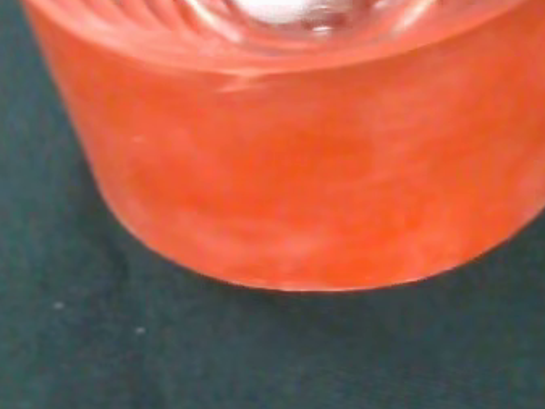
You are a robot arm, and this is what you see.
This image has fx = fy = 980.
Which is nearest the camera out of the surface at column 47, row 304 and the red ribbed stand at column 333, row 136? the red ribbed stand at column 333, row 136
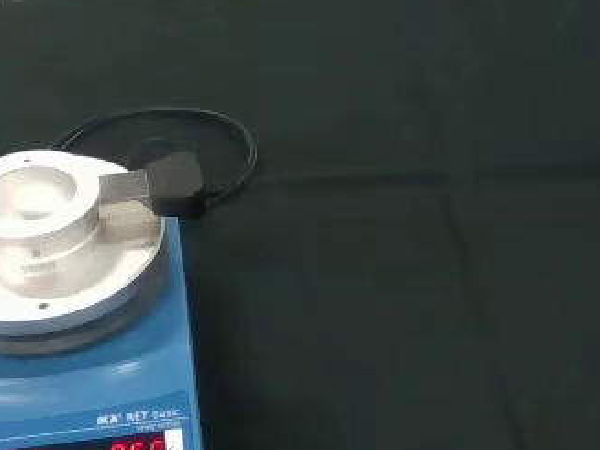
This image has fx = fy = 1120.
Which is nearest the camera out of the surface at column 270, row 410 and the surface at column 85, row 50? the surface at column 270, row 410
